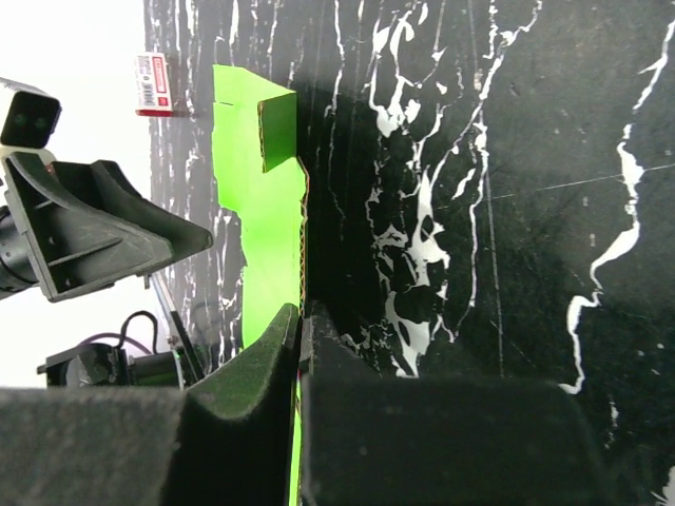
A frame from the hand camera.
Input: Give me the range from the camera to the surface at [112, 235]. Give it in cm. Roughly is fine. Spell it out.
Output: Twenty-nine centimetres.
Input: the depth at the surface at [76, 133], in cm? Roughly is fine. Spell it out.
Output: Sixty-four centimetres.
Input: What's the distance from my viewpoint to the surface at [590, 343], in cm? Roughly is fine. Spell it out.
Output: Eleven centimetres.
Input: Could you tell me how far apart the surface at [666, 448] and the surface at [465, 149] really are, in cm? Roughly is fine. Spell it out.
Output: Nine centimetres.
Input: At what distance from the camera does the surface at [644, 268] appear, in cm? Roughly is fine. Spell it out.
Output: Ten centimetres.
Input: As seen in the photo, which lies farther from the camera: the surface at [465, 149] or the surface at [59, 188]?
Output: The surface at [59, 188].
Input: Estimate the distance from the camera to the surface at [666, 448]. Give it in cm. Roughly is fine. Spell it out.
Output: Ten centimetres.
